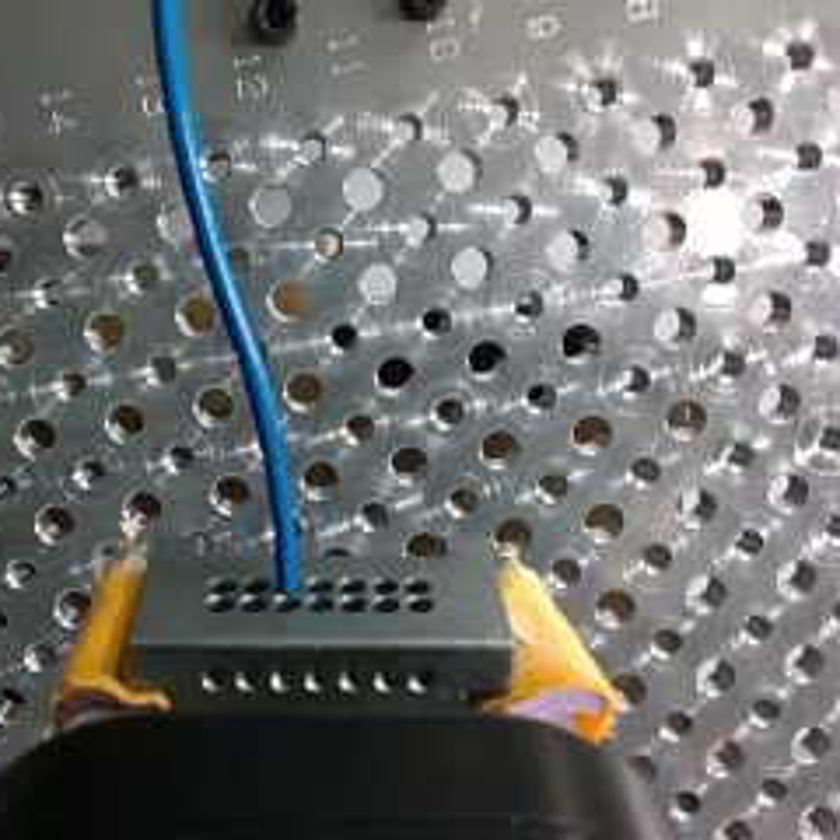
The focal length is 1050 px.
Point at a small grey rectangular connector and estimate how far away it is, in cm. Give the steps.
Pixel: (390, 635)
Opposite edges: (135, 623), (512, 645)
Apparent size = √((512 − 135)² + (645 − 623)²) = 378 px
Actual size ≈ 4.0 cm
Depth = focal length × actual size ÷ apparent size = 1050 × 4.0 ÷ 378 = 11.1 cm
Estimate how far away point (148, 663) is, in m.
0.11
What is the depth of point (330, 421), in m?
0.23
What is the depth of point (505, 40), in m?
0.21
